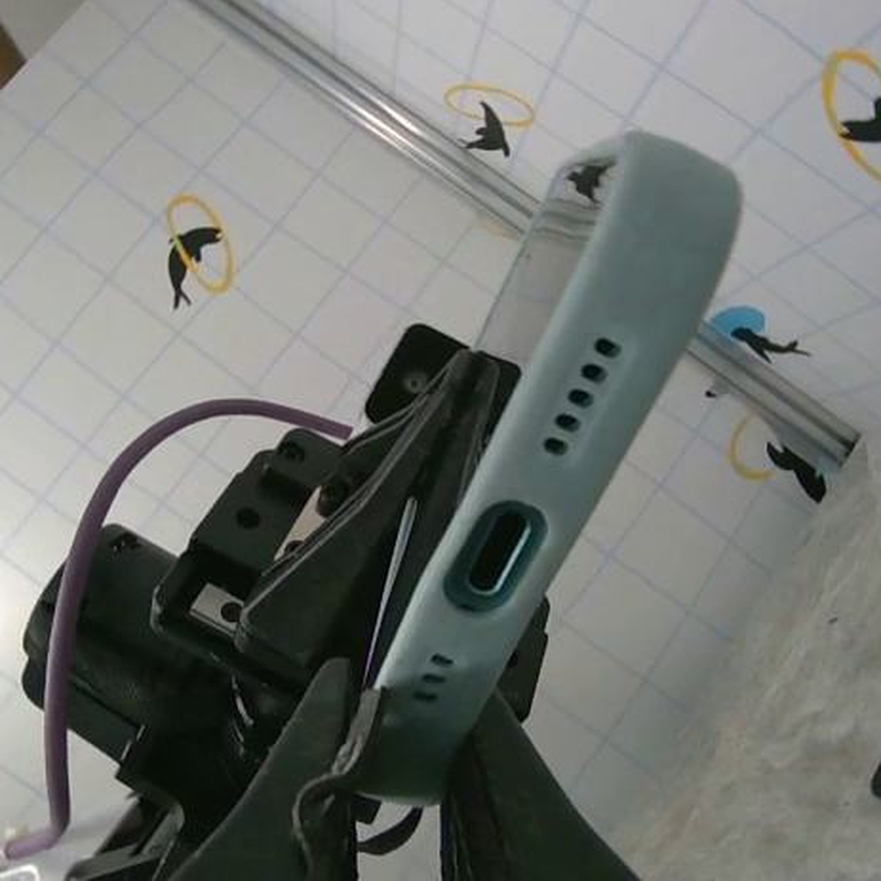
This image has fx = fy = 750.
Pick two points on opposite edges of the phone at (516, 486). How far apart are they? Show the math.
Real size ≈ 6.8 cm
Opposite edges: (374, 796), (675, 143)
Size in pixels = sqrt((675 - 374)^2 + (796 - 143)^2) = 719 px
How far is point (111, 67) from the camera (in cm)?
80.8
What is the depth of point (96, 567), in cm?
26.2
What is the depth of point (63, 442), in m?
0.750
